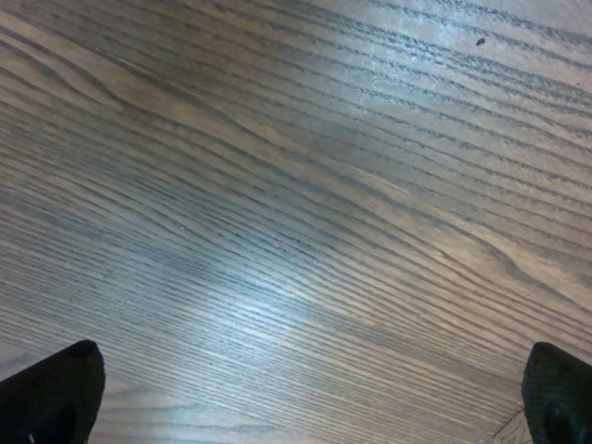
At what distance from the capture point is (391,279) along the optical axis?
19.8cm

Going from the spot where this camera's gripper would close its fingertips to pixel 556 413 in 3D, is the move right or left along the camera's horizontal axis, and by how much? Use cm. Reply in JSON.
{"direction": "right", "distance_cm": 4.9}

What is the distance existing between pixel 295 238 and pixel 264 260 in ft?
0.06

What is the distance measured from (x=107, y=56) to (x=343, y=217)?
0.12 meters

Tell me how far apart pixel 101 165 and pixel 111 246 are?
0.04 meters

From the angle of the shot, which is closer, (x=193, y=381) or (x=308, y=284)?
(x=308, y=284)

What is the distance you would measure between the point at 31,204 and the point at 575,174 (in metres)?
0.24

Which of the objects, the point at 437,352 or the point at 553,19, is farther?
the point at 437,352

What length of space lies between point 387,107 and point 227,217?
84 mm

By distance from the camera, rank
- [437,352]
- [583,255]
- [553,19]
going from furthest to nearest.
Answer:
[437,352]
[583,255]
[553,19]

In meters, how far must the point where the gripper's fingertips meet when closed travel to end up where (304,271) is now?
0.10

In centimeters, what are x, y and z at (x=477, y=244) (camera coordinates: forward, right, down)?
(19.0, 8.8, 1.1)

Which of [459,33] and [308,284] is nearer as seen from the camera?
[459,33]

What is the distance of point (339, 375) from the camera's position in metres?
0.22

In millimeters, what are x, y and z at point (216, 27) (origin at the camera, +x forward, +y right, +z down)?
(151, -30, -73)

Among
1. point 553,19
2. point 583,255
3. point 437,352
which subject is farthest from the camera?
point 437,352

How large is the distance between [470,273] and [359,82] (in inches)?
4.28

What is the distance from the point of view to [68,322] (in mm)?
207

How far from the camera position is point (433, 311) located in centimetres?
20.6

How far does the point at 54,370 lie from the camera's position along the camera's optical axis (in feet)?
0.25

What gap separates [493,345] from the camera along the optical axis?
0.22m

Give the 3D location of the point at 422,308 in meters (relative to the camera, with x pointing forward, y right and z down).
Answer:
(0.205, 0.066, 0.045)

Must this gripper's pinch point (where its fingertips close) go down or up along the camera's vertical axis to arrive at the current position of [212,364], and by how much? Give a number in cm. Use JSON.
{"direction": "down", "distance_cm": 4.4}

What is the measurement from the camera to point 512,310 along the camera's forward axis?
0.21 meters

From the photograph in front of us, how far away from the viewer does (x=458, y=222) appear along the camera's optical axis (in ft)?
0.61

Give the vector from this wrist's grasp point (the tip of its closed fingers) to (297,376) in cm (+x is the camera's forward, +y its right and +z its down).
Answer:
(12.9, -0.1, 5.3)

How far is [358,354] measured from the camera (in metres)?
0.22
